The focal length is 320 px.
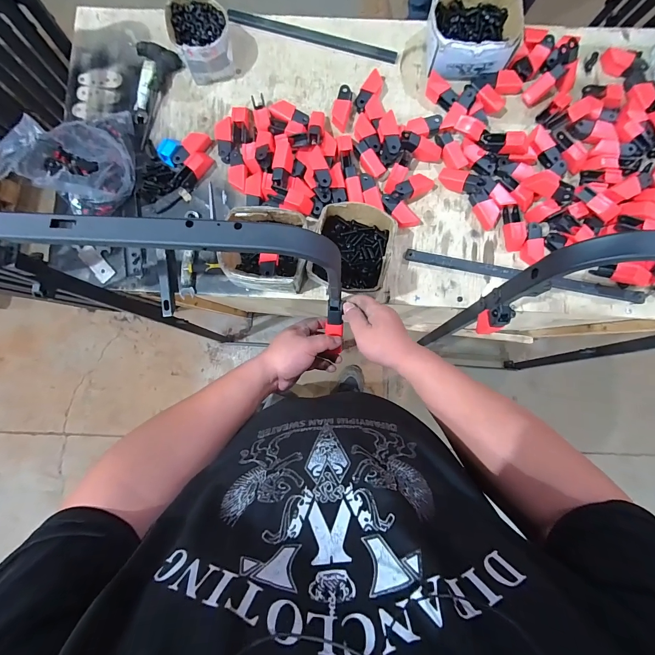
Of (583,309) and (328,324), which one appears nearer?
(328,324)

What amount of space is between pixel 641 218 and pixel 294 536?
2.650 feet

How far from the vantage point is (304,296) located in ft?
2.12

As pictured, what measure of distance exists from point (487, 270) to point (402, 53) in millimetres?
519

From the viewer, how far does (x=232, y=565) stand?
21.4cm

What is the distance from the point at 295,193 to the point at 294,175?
6.2 centimetres

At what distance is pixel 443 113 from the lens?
0.68m

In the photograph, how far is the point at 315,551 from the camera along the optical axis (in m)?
0.24

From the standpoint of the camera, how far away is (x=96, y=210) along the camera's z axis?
0.65 metres

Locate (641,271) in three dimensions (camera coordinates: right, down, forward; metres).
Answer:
(0.597, -0.109, 0.606)

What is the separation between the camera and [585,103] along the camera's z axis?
64.5cm

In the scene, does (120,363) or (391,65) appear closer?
(391,65)

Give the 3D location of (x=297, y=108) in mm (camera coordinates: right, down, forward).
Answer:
(-64, -474, 681)

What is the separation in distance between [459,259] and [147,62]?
0.79m

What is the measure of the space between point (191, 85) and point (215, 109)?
7.9cm

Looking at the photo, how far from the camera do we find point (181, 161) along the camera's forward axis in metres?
0.66

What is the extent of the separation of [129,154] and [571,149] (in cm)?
90.6

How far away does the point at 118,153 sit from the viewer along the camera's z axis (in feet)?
2.02

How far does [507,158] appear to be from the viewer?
0.65 m

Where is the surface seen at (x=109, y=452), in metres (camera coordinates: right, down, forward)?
(-0.225, 0.128, 0.340)

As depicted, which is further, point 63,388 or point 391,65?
point 63,388

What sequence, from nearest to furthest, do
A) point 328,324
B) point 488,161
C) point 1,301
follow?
point 328,324
point 488,161
point 1,301

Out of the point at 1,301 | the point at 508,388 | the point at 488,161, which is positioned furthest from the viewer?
the point at 1,301
